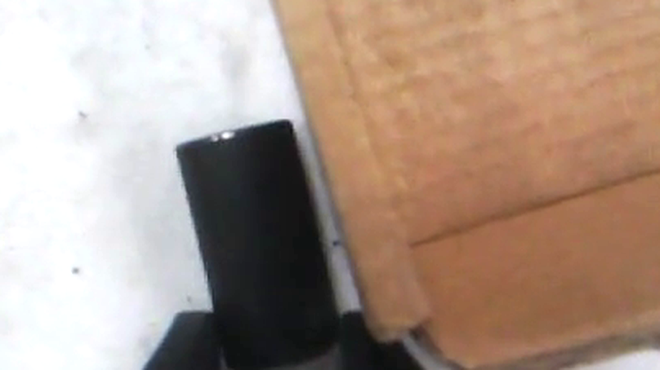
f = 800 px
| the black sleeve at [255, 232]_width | 0.7 in |
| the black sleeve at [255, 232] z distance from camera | 4.4 in |
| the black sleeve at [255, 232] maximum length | 1.4 in |
